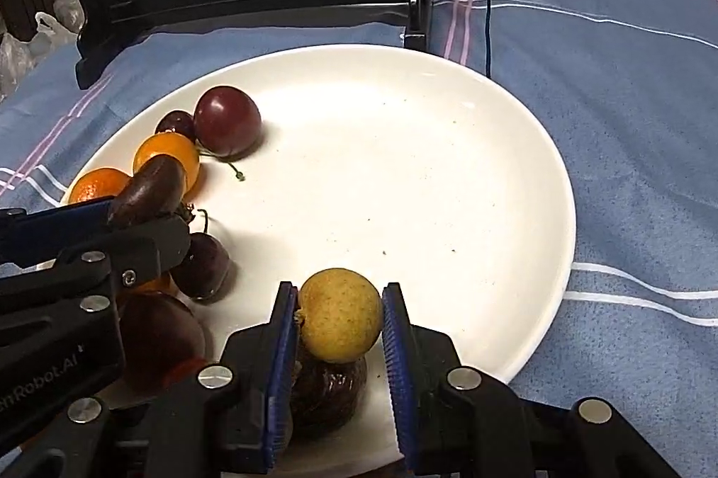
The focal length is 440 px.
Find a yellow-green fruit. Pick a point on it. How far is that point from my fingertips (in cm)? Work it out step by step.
Where the fingertips would meet: pixel (343, 304), depth ≈ 12.9 cm
Yellow-green fruit: pixel (339, 302), depth ≈ 10.8 cm
Forward = object depth − fingertip depth = 10.8 − 12.9 = -2.1 cm
Right of the fingertips ≈ -0.1 cm
Down from the fingertips ≈ -0.7 cm
Distance = √(forward² + right² + down²) = √((-2.1)² + (-0.1)² + (-0.7)²) = 2.2 cm
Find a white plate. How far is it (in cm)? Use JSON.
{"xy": [395, 165], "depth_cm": 22.9}
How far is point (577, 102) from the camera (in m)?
0.257
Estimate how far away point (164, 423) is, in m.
0.062
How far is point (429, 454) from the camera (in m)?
0.063
